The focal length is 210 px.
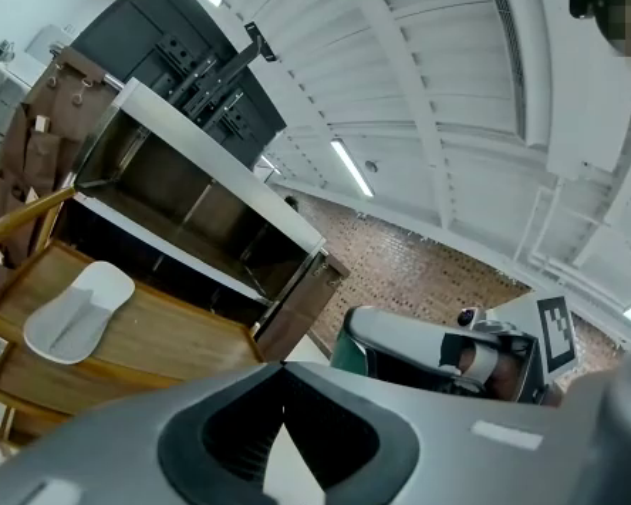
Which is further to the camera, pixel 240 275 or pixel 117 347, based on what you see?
pixel 240 275

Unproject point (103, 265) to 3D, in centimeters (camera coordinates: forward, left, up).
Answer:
(35.8, 49.3, -2.6)

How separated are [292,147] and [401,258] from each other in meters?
3.117

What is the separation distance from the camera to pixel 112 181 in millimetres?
619

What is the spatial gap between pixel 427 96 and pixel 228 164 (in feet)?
7.539

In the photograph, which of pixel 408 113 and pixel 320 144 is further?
pixel 320 144

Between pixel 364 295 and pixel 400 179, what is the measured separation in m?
2.025

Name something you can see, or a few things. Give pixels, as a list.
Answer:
- slipper (81, 313)

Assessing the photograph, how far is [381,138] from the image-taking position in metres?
2.939

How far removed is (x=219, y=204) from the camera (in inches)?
36.69

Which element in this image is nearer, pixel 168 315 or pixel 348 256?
pixel 168 315

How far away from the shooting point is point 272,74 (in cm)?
266.4

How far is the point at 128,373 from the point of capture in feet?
0.808

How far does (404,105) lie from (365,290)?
270.4 centimetres

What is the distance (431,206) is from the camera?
141.11 inches

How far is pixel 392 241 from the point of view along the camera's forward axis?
3.791 m

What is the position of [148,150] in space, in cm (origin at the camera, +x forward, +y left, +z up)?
(67.5, 66.6, 43.3)

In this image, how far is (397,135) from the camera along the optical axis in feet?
8.895
